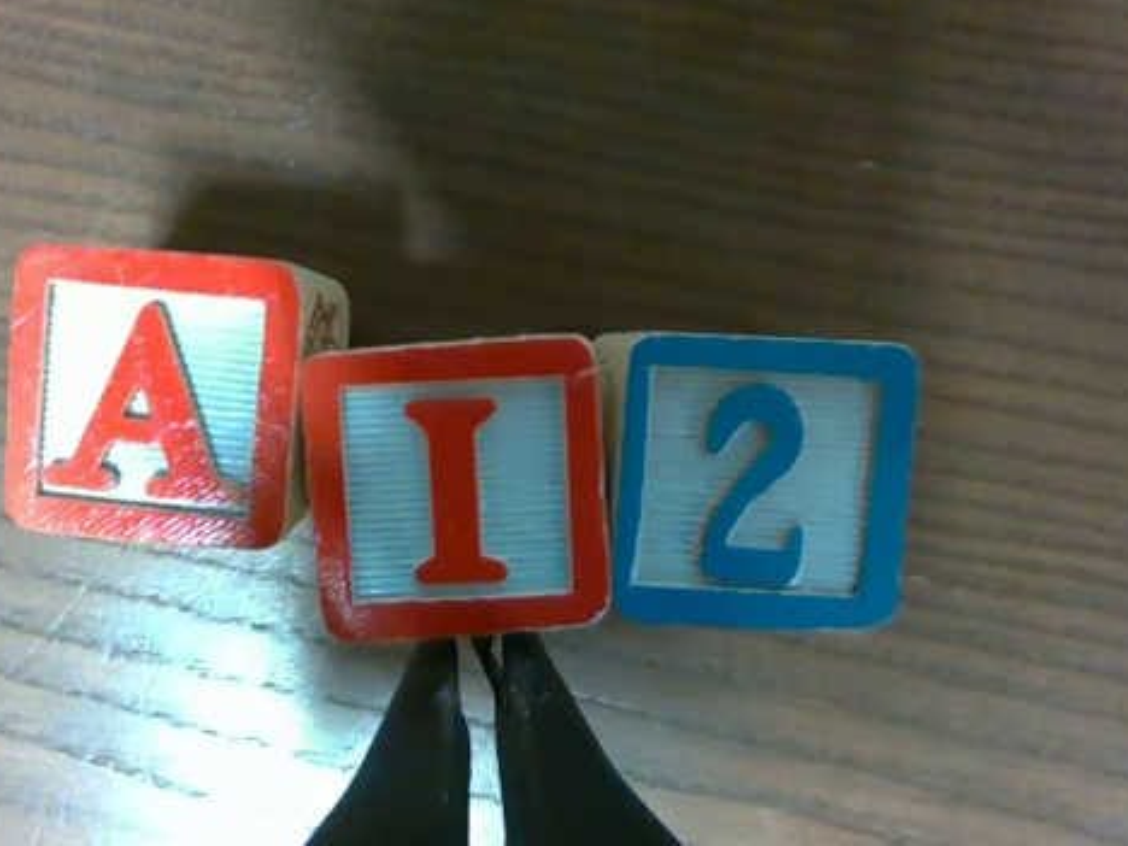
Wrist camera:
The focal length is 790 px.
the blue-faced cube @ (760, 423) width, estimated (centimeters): 3
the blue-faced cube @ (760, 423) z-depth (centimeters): 8
